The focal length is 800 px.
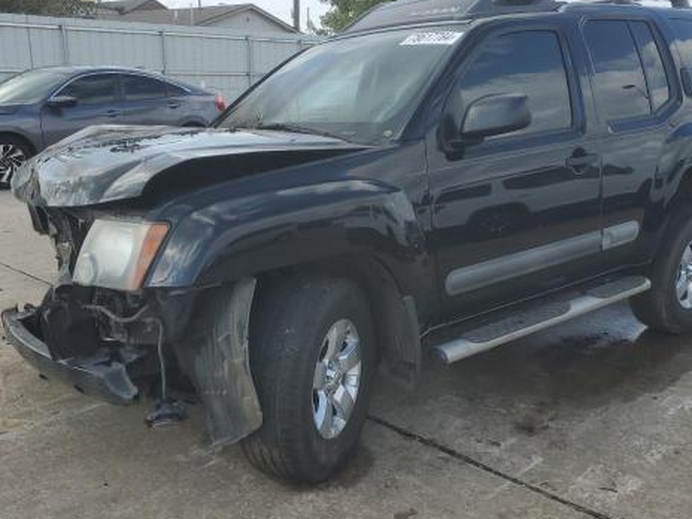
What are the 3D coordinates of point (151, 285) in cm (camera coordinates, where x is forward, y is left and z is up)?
(270, 65, -9)

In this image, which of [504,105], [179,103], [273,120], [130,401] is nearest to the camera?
[130,401]

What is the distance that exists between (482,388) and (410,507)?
1.29 meters

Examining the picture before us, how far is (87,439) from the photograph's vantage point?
3.64 metres

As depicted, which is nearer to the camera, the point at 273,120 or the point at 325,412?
the point at 325,412

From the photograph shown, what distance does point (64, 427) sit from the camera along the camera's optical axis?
3.75 metres

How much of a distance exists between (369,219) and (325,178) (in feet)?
0.76

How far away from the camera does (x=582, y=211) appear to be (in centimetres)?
412

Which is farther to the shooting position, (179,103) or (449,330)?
(179,103)

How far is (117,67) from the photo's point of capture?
36.4 ft

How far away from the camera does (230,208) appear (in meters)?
2.78

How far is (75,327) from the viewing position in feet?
9.97

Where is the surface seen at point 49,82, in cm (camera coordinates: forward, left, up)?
(1062, 387, 231)

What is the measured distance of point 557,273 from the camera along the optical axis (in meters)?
4.11

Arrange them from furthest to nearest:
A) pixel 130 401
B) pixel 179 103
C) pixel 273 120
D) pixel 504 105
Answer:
1. pixel 179 103
2. pixel 273 120
3. pixel 504 105
4. pixel 130 401

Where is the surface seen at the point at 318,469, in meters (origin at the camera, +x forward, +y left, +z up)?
(3.15, 0.11, -0.83)

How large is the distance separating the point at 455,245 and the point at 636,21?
82.4 inches

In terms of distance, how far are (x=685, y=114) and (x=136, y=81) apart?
8.28 metres

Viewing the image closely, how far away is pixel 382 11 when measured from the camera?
186 inches

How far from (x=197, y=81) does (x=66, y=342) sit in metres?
18.7

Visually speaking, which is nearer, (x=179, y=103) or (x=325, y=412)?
(x=325, y=412)

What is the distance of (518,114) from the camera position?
11.2ft

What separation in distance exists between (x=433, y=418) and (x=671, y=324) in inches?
78.2
